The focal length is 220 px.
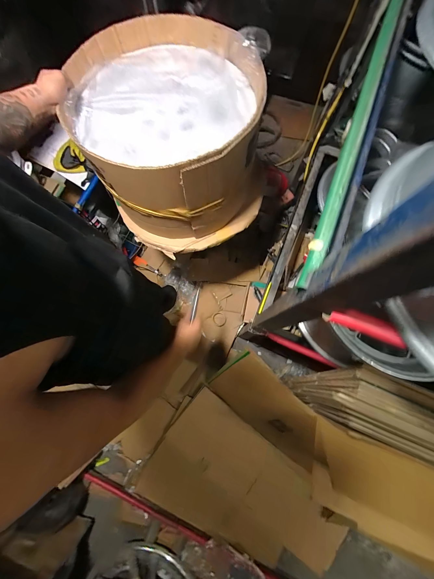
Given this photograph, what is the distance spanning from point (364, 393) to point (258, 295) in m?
0.571

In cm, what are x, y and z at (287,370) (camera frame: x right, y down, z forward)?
(44.8, 52.1, 139.8)

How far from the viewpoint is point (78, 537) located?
110.0 centimetres

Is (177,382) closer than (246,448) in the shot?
No

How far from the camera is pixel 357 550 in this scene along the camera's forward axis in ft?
4.640

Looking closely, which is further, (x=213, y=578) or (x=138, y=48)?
(x=213, y=578)

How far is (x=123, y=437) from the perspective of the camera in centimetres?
131.5

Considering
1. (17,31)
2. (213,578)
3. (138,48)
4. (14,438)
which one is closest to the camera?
(14,438)

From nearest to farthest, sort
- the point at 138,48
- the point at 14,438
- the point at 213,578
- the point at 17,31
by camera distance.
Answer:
the point at 14,438 → the point at 138,48 → the point at 17,31 → the point at 213,578

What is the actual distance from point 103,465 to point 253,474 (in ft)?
2.994

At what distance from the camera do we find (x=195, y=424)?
1.276 metres

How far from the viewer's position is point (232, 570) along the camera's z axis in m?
1.043

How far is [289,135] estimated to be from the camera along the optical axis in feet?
7.008

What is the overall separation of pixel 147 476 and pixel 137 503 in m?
0.118

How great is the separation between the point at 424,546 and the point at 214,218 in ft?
4.031

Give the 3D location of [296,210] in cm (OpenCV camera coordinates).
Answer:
(35.2, -35.1, 96.3)

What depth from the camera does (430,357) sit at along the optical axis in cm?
26.0

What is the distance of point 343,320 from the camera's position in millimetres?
289

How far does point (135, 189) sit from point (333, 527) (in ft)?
5.977

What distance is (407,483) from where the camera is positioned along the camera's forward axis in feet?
2.669

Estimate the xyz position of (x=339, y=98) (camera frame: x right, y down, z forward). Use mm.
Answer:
(513, -796, 910)

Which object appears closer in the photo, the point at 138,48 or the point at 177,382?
the point at 138,48

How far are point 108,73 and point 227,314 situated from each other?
120.7cm
